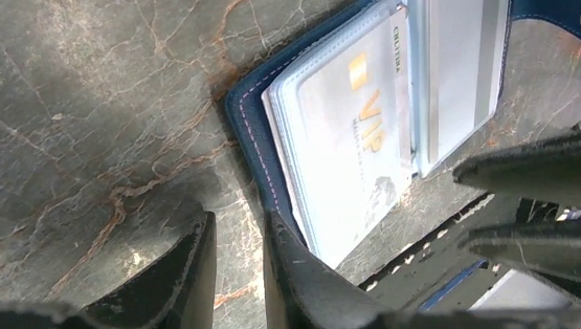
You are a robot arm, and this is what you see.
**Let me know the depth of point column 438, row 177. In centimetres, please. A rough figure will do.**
The distance from the camera to point column 438, row 177 is 26 cm.

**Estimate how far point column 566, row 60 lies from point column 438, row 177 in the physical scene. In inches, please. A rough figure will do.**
Taking depth into account, point column 438, row 177 and point column 566, row 60 are 6 in apart.

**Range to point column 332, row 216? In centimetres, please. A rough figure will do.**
In camera coordinates, point column 332, row 216 has a depth of 18 cm.

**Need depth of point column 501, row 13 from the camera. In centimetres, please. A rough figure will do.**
Point column 501, row 13 sits 21 cm from the camera.

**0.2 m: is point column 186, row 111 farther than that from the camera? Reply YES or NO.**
NO.

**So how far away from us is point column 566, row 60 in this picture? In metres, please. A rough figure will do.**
The depth of point column 566, row 60 is 0.32 m.

